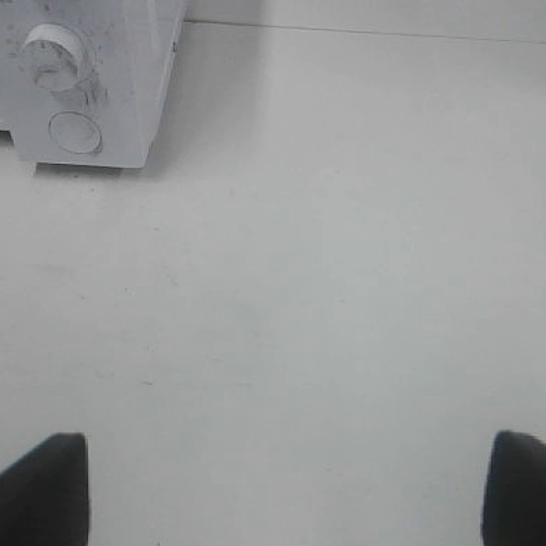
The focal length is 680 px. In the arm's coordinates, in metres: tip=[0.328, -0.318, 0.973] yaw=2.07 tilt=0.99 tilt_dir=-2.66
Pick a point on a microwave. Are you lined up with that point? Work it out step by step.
Microwave: at (98, 55)
Spot straight below the gripper: below the picture
Offset right in the picture ≈ -0.109 m
Offset up in the picture ≈ 0.339 m
Picture right, in the arm's axes = (cos(yaw), sin(yaw)) = (cos(2.07), sin(2.07)) = (-0.479, 0.878)
Picture up, in the arm's axes = (-sin(yaw), cos(yaw)) = (-0.878, -0.479)
Move = offset right · picture right + offset up · picture up = -0.109 · (-0.479, 0.878) + 0.339 · (-0.878, -0.479) = (-0.245, -0.258) m
Goal = tip + move = (0.328, -0.318) + (-0.245, -0.258) = (0.083, -0.576) m
Length of the move = √((-0.245)² + (-0.258)²) = 0.356 m
Lined up (within 0.02 m)? 0.356 ≥ 0.02, so no
